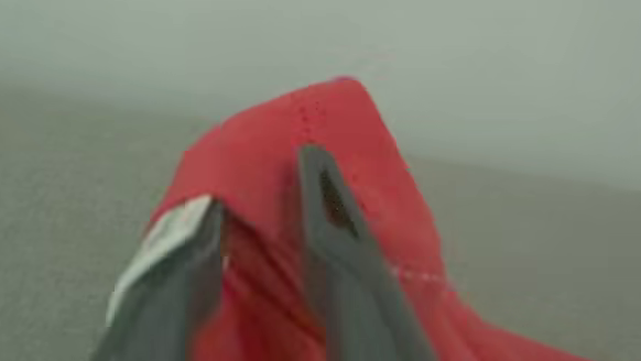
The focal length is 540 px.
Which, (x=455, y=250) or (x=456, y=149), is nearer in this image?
(x=455, y=250)

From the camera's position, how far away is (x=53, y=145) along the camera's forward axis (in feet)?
0.97

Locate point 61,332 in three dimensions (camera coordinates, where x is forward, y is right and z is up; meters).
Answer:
(0.210, -0.104, -0.062)

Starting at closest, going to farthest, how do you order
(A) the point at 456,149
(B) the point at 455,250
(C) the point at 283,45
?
1. (B) the point at 455,250
2. (C) the point at 283,45
3. (A) the point at 456,149

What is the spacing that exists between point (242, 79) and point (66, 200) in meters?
0.27

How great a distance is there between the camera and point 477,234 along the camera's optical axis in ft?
1.31

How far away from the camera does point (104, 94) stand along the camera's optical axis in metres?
0.49

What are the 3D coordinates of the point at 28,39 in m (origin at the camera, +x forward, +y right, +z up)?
(0.443, -0.257, 0.124)

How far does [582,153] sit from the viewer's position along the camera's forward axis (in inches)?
25.12

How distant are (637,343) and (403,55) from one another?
29.6 cm

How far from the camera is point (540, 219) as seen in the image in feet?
1.50

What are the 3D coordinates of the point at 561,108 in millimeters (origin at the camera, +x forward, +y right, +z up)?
(592, 251, 76)

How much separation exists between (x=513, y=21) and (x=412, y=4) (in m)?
0.10

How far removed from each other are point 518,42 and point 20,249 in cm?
47.1

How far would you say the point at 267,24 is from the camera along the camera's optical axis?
1.564 feet

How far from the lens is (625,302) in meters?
0.40

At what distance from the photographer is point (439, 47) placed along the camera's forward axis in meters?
0.52

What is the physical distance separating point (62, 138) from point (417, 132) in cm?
37.7

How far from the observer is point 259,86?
1.686 feet

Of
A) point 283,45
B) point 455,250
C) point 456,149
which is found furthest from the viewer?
point 456,149

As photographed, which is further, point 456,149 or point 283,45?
point 456,149

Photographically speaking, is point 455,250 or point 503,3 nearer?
point 455,250

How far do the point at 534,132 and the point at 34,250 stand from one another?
52.5 centimetres
